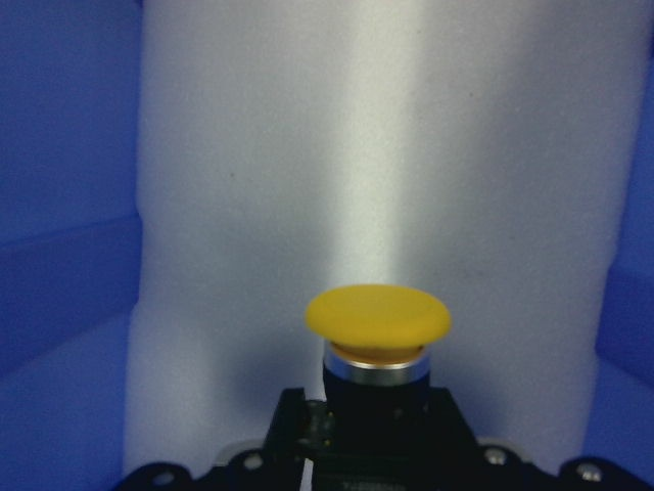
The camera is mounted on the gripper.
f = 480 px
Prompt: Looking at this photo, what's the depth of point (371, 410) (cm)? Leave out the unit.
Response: 12.2

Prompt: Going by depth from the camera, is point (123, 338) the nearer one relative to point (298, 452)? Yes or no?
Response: No.

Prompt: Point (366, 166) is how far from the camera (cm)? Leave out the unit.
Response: 17.0

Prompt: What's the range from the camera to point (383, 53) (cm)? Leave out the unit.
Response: 16.6

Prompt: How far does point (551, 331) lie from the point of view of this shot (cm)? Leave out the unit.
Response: 17.6

